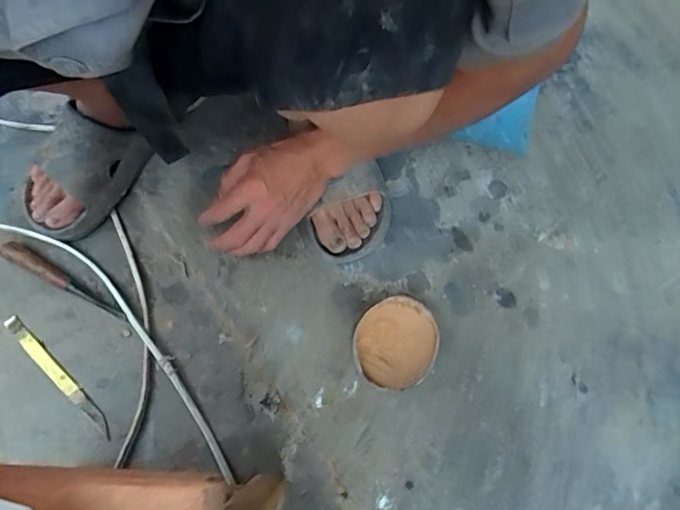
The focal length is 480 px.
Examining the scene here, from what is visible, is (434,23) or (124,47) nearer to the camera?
(434,23)

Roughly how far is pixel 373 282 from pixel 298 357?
12.4 centimetres

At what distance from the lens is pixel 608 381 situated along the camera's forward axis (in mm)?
532

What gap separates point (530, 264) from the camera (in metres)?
0.580

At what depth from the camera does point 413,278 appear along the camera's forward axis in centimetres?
57.5

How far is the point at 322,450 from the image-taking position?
51.6 centimetres

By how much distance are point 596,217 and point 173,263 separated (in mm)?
528

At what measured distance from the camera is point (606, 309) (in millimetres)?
562

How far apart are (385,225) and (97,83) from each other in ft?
1.189

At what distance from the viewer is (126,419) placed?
1.705ft

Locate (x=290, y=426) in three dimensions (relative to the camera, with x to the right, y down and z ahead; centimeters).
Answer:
(-5.4, 18.8, 52.5)

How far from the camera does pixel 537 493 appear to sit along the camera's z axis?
0.494 meters

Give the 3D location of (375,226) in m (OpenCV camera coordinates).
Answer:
(0.042, -0.033, 0.570)

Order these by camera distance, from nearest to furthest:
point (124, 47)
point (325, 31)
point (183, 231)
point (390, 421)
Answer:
point (325, 31) < point (124, 47) < point (390, 421) < point (183, 231)

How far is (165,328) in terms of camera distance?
55.8 centimetres

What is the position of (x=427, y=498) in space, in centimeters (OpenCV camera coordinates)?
(8.9, 25.0, 49.4)

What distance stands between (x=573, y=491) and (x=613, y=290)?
231mm

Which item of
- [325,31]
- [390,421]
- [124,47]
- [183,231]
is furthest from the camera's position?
[183,231]

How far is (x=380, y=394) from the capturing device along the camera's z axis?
52.6cm

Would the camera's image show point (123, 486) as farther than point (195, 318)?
No

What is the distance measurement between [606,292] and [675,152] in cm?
23.1

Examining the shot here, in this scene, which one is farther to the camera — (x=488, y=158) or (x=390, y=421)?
(x=488, y=158)

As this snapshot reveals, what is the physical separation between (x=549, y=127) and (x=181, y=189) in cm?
49.4
